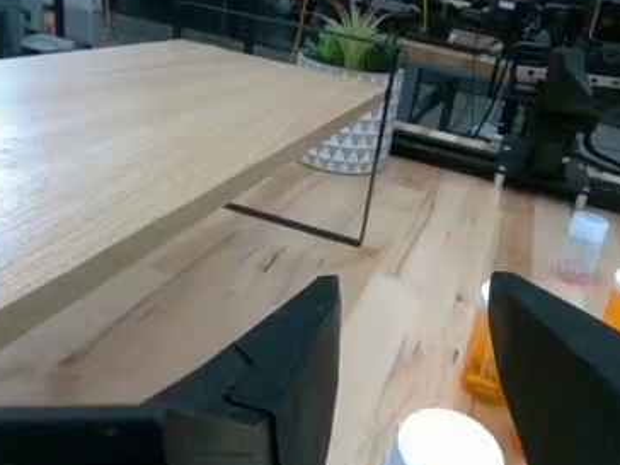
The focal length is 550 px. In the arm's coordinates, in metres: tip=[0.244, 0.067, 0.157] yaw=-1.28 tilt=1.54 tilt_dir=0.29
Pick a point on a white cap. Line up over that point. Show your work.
White cap: pixel (447, 453)
Going straight down, the gripper lands at: (387, 409)
Gap right in the image ≈ 0.035 m
Gap up in the image ≈ 0.052 m, ignoring height (the point only appears below the landing spot because of the viewpoint)
Image right, in the arm's axes = (cos(yaw), sin(yaw)) = (cos(-1.28), sin(-1.28)) = (0.287, -0.958)
Image up, in the arm's axes = (-sin(yaw), cos(yaw)) = (0.958, 0.287)
Move = gap right × image right + gap up × image up = 0.035 × (0.287, -0.958) + 0.052 × (0.958, 0.287) = (0.060, -0.019) m
New position = tip + move = (0.244, 0.067) + (0.060, -0.019) = (0.304, 0.048) m
Length of the move = √(0.060² + (-0.019)²) = 0.063 m
Already lined up (within 0.02 m)? 0.063 ≥ 0.02, so no
